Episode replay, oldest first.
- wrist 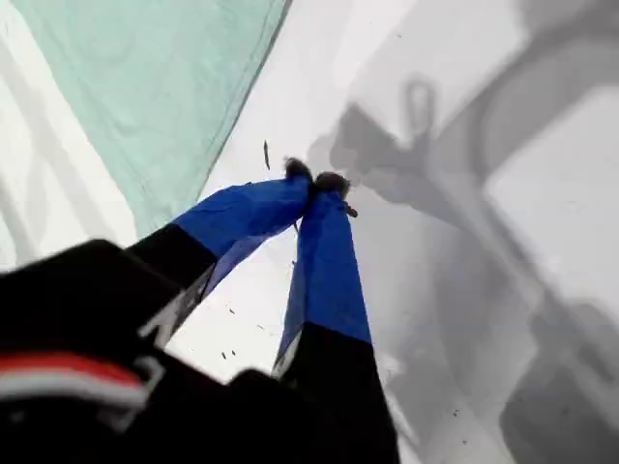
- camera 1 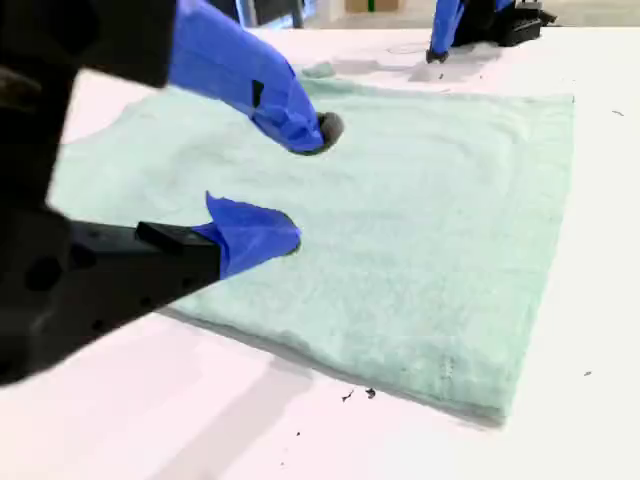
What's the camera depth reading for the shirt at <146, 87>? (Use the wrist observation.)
around 10.6 inches

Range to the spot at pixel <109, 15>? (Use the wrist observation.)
around 10.8 inches

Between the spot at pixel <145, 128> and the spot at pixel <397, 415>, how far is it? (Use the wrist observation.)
around 8.2 inches

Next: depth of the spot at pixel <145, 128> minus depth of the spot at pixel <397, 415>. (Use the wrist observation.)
around 3.0 inches

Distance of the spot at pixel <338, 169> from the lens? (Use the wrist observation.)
around 7.6 inches

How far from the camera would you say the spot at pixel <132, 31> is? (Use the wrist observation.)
around 10.4 inches

